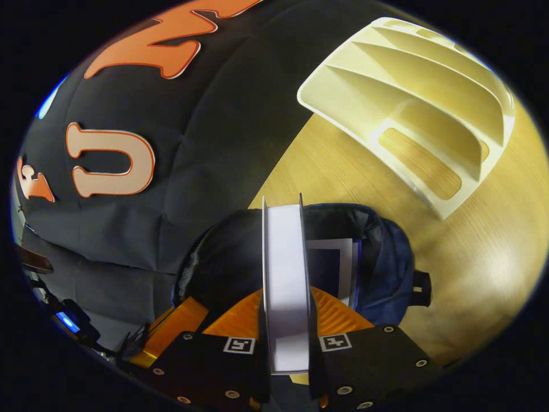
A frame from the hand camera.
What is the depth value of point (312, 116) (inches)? It's about 19.1 in away.
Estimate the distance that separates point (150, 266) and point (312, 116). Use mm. Just about 851 mm.
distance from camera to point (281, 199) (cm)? Looks like 53.2 cm.
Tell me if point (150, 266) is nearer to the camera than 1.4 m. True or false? True
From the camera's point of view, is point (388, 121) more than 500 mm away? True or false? False
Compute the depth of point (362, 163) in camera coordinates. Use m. Depth: 0.330 m.
